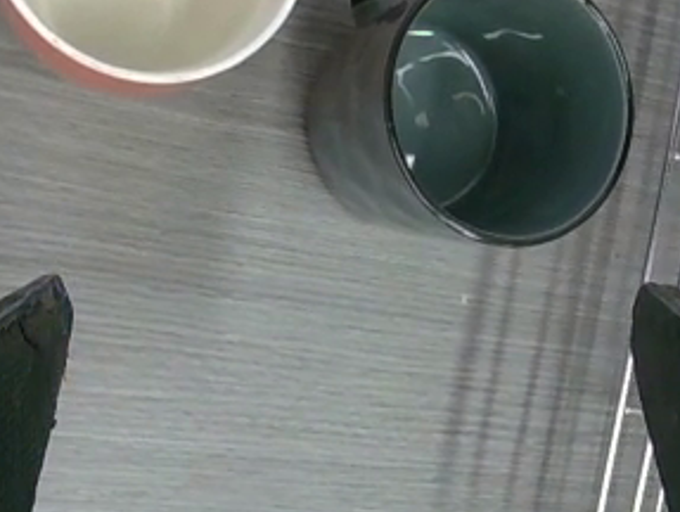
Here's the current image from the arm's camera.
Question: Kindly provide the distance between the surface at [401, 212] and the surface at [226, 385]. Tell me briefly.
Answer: Just about 3.9 in.

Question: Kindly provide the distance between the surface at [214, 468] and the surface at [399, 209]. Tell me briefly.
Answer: Just about 4.8 in.

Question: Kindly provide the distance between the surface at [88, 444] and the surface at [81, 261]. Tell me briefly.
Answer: Just about 2.5 in.

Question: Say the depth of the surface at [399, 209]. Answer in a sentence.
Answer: The surface at [399, 209] sits about 11.9 in away.

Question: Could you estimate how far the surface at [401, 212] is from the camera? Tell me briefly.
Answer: Roughly 11.9 in from the viewpoint.

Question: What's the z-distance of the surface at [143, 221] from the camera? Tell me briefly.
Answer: Depth: 13.2 in.

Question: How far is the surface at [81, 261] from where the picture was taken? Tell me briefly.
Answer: Roughly 12.9 in from the viewpoint.

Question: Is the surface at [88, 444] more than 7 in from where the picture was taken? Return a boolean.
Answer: True

